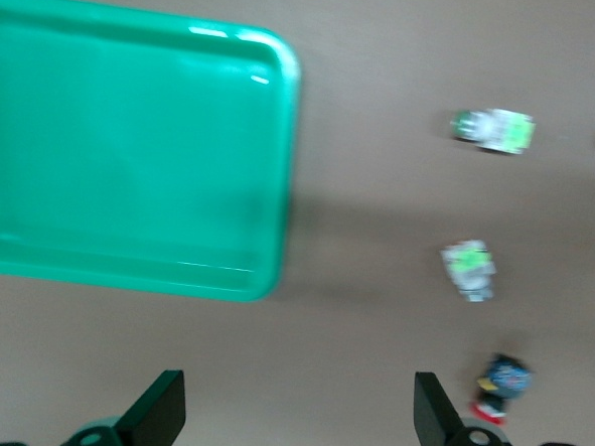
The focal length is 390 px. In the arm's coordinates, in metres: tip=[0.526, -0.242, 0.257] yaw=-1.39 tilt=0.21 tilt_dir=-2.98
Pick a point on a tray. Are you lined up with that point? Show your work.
Tray: at (132, 149)
Spot straight below the gripper: (316, 217)
Error right in the picture ≈ -0.188 m
Error up in the picture ≈ 0.076 m
Picture right, in the arm's axes = (cos(yaw), sin(yaw)) = (cos(-1.39), sin(-1.39)) = (0.180, -0.984)
Picture up, in the arm's axes = (-sin(yaw), cos(yaw)) = (0.984, 0.180)
Move = error right × picture right + error up × picture up = -0.188 × (0.180, -0.984) + 0.076 × (0.984, 0.180) = (0.041, 0.199) m
New position = tip + move = (0.526, -0.242) + (0.041, 0.199) = (0.567, -0.043) m
Length of the move = √(0.041² + 0.199²) = 0.203 m
Lined up (within 0.02 m)? 0.203 ≥ 0.02, so no
